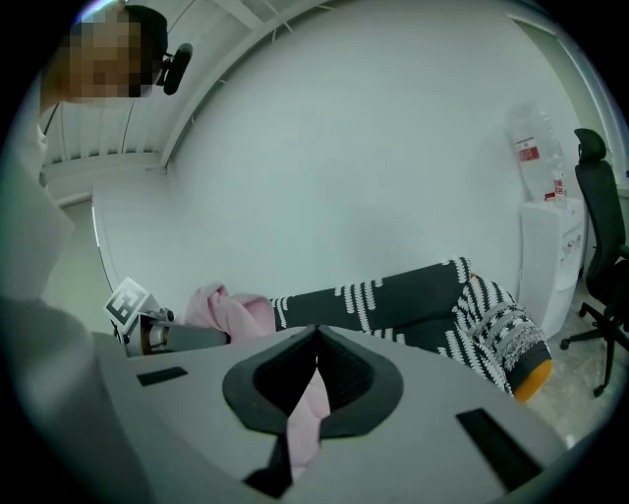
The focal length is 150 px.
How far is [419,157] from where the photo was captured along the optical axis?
1.948 ft

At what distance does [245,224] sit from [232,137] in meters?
0.770

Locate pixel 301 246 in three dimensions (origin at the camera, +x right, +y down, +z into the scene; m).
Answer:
(-0.100, -0.035, 0.977)

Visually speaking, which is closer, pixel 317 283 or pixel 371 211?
pixel 371 211

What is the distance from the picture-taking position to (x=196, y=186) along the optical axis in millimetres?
1253

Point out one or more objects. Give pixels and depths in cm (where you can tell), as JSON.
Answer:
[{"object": "sofa", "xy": [412, 304], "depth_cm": 71.8}, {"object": "thin pink strip", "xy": [306, 418]}]

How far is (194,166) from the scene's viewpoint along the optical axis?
1.202 meters

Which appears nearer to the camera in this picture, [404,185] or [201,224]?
[404,185]

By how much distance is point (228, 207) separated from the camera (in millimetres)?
1143

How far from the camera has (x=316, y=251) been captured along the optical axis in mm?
945

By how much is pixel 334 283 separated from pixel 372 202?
1.824ft

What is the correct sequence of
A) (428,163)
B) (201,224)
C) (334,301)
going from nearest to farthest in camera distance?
(428,163)
(334,301)
(201,224)

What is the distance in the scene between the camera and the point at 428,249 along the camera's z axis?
692 mm

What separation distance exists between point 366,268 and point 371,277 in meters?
0.064

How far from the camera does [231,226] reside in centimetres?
117.9

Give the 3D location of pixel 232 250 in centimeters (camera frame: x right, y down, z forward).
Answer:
(-76.0, -1.2, 124.1)

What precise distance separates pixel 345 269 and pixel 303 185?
58.3 centimetres

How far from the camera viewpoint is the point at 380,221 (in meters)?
0.763
